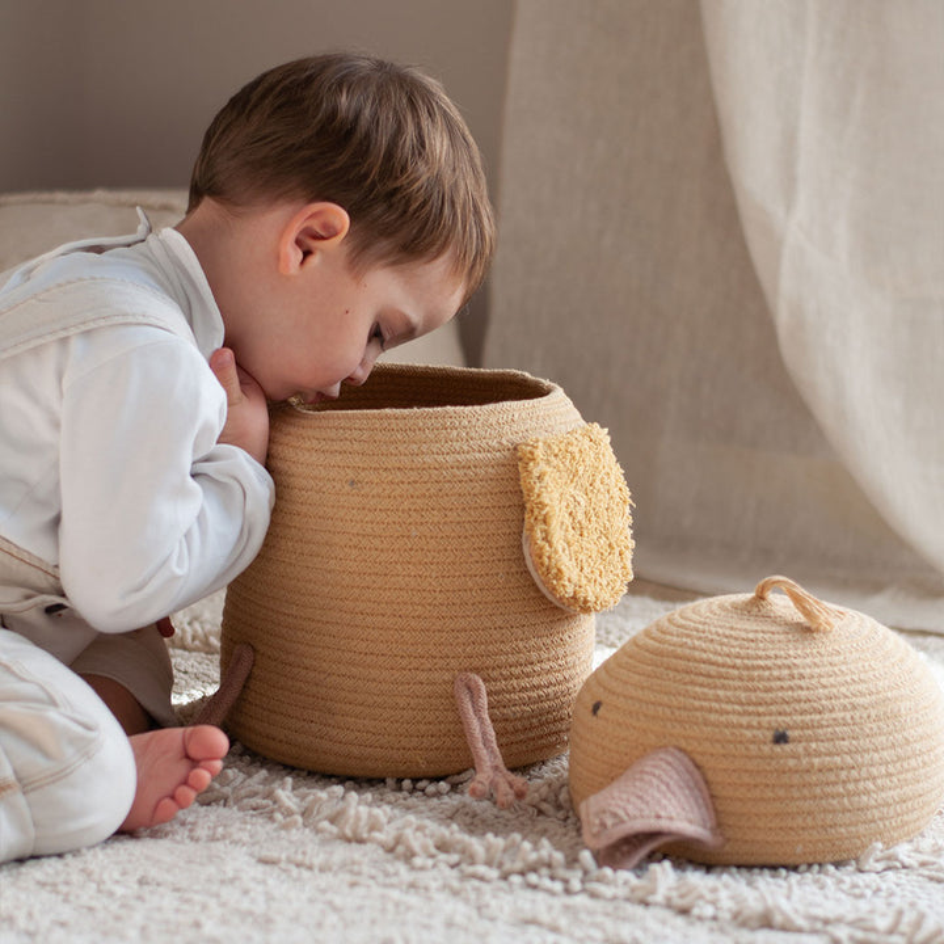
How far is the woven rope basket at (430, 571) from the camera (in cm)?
146.6
